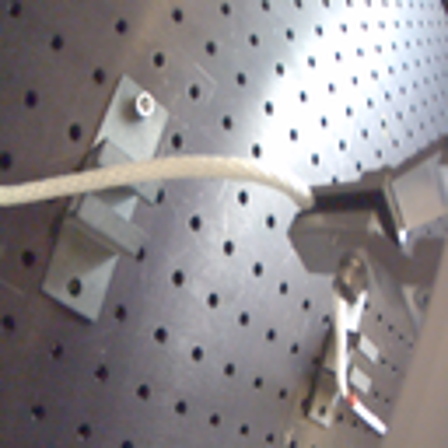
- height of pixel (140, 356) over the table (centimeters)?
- 0.0 centimetres
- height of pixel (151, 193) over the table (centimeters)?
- 2.8 centimetres
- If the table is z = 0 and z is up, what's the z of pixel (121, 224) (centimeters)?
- 2.7 centimetres
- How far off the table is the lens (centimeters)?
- 16.7 centimetres
